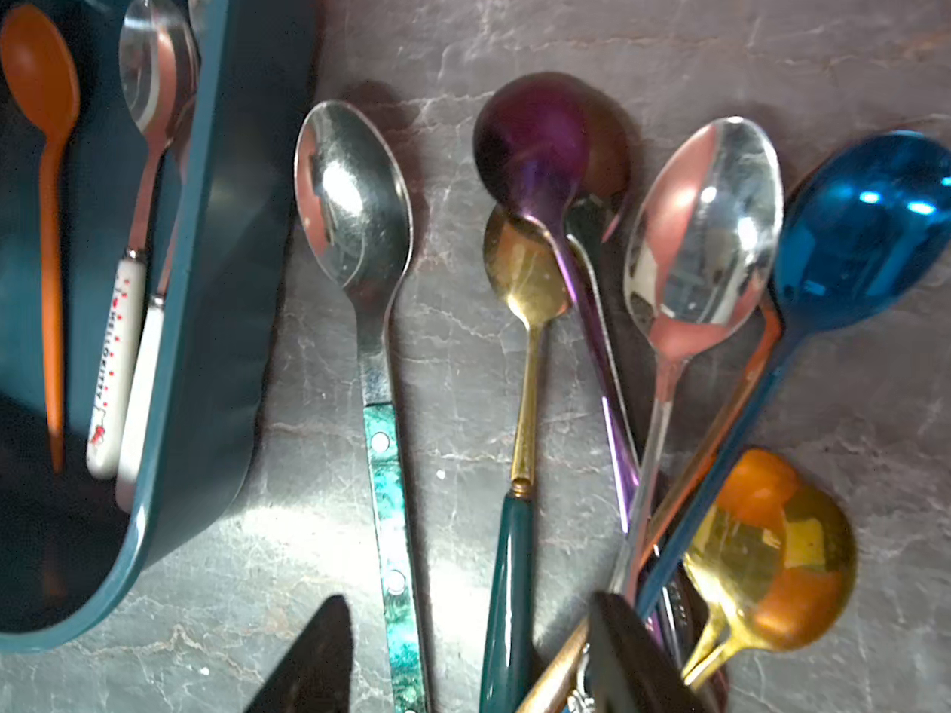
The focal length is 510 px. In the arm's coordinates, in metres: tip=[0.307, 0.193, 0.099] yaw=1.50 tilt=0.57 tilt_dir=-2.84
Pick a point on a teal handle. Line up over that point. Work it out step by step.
Teal handle: pixel (510, 606)
Spot straight below the gripper: (524, 515)
Error right in the image ≈ -0.005 m
Error up in the image ≈ -0.028 m
Image right, in the arm's axes = (cos(yaw), sin(yaw)) = (cos(1.50), sin(1.50)) = (0.071, 0.997)
Image up, in the arm's axes = (-sin(yaw), cos(yaw)) = (-0.997, 0.071)
Move = error right × image right + error up × image up = -0.005 × (0.071, 0.997) + (-0.028) × (-0.997, 0.071) = (0.028, -0.007) m
Goal = tip + move = (0.307, 0.193) + (0.028, -0.007) = (0.335, 0.186) m
Length of the move = √(0.028² + (-0.007)²) = 0.029 m
Lined up before moving (within 0.02 m)? 0.029 ≥ 0.02, so no
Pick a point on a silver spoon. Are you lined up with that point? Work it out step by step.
Silver spoon: pixel (354, 207)
Spot straight below the gripper: (524, 515)
Error right in the image ≈ -0.057 m
Error up in the image ≈ 0.097 m
Image right, in the arm's axes = (cos(yaw), sin(yaw)) = (cos(1.50), sin(1.50)) = (0.071, 0.997)
Image up, in the arm's axes = (-sin(yaw), cos(yaw)) = (-0.997, 0.071)
Move = error right × image right + error up × image up = -0.057 × (0.071, 0.997) + 0.097 × (-0.997, 0.071) = (-0.101, -0.050) m
Goal = tip + move = (0.307, 0.193) + (-0.101, -0.050) = (0.206, 0.143) m
Length of the move = √((-0.101)² + (-0.050)²) = 0.113 m
Lined up (within 0.02 m)? 0.113 ≥ 0.02, so no
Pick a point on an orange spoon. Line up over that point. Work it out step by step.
Orange spoon: pixel (38, 66)
Spot straight below the gripper: (524, 515)
Error right in the image ≈ -0.196 m
Error up in the image ≈ 0.159 m
Image right, in the arm's axes = (cos(yaw), sin(yaw)) = (cos(1.50), sin(1.50)) = (0.071, 0.997)
Image up, in the arm's axes = (-sin(yaw), cos(yaw)) = (-0.997, 0.071)
Move = error right × image right + error up × image up = -0.196 × (0.071, 0.997) + 0.159 × (-0.997, 0.071) = (-0.172, -0.184) m
Goal = tip + move = (0.307, 0.193) + (-0.172, -0.184) = (0.135, 0.009) m
Length of the move = √((-0.172)² + (-0.184)²) = 0.252 m
Lined up before moving (within 0.02 m)? 0.252 ≥ 0.02, so no
